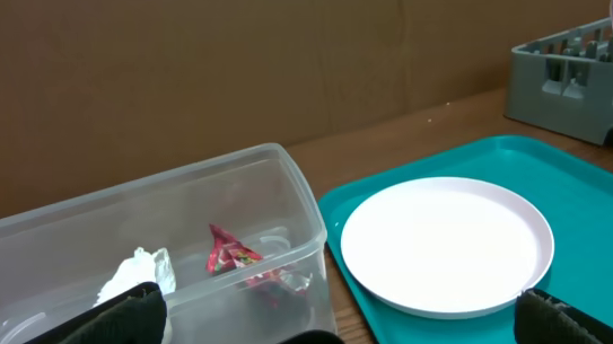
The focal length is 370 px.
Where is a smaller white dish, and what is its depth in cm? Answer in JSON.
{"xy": [447, 239], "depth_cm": 35.0}
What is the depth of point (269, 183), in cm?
38.0
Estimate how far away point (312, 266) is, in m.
0.228
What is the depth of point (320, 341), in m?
0.236
